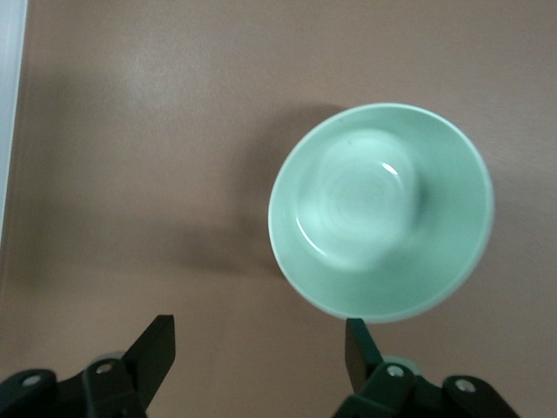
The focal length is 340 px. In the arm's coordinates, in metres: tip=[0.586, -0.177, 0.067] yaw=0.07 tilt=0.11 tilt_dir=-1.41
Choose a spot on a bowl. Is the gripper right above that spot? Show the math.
Bowl: at (381, 200)
Spot straight below the gripper: (265, 282)
Error right in the image ≈ 0.077 m
Error up in the image ≈ 0.057 m
Image right, in the arm's axes = (cos(yaw), sin(yaw)) = (cos(0.07), sin(0.07)) = (0.998, 0.070)
Image up, in the arm's axes = (-sin(yaw), cos(yaw)) = (-0.070, 0.998)
Move = error right · image right + error up · image up = 0.077 · (0.998, 0.070) + 0.057 · (-0.070, 0.998) = (0.073, 0.062) m
Goal = tip + move = (0.586, -0.177) + (0.073, 0.062) = (0.659, -0.115) m
Distance to move = √(0.073² + 0.062²) = 0.096 m
Lined up (within 0.02 m)? 0.096 ≥ 0.02, so no
